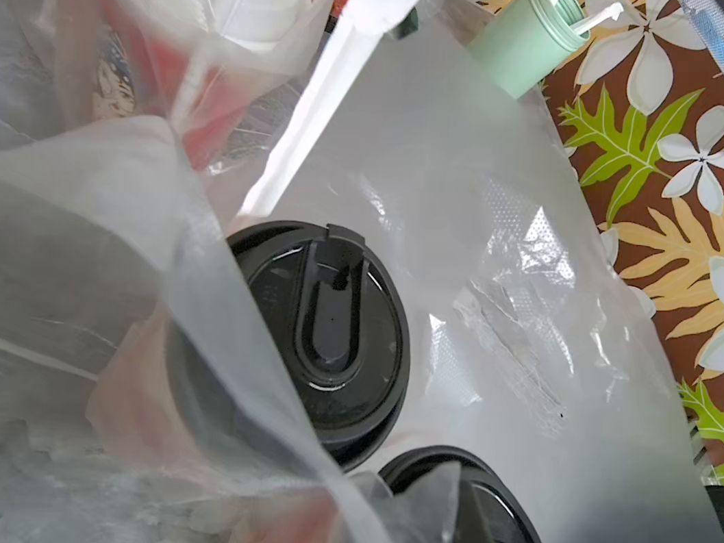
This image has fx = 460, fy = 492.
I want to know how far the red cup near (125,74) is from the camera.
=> I'd say 23.1 cm.
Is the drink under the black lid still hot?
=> Can't tell from the photo.
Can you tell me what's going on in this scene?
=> Cups with black lids are sitting among sheets of translucent plastic, seen from above. A pale green container stands near the top, and a brown fabric with a leaf and flower print shows along the right side.
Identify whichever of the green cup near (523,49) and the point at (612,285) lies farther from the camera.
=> The point at (612,285) is the more distant one.
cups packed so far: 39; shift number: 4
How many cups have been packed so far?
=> 39 cups
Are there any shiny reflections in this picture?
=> Yes, light glints off the clear plastic and the glossy black lid.
